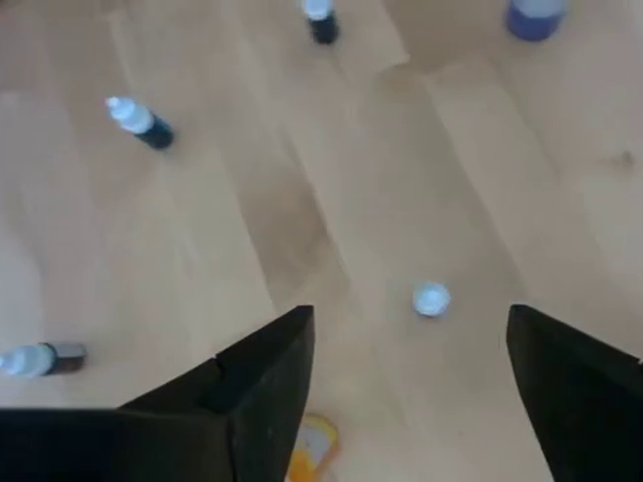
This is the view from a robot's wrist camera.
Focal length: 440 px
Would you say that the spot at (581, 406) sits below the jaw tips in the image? Yes.
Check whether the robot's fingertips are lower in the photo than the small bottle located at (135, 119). Yes.
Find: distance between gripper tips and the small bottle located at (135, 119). 24.2 cm.
